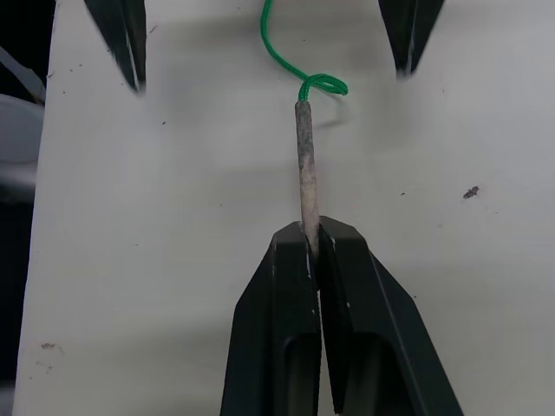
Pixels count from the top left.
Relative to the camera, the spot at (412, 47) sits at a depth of 95 millimeters.
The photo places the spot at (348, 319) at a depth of 61 millimeters.
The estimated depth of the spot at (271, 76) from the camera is 145 millimeters.
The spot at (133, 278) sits 118 millimeters from the camera.
